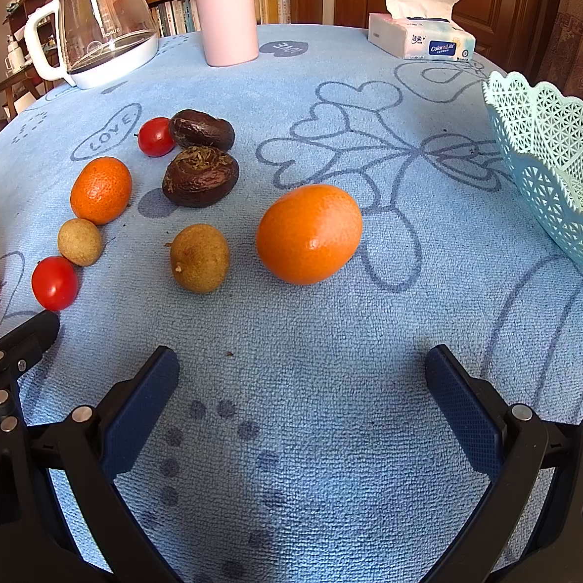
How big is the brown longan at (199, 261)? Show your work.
True size ≈ 2.9 cm
Edges: (199, 223), (199, 293)
Apparent size = 293 - 223 = 70 px
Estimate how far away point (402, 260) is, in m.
0.14
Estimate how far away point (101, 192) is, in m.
0.13
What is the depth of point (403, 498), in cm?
7.8
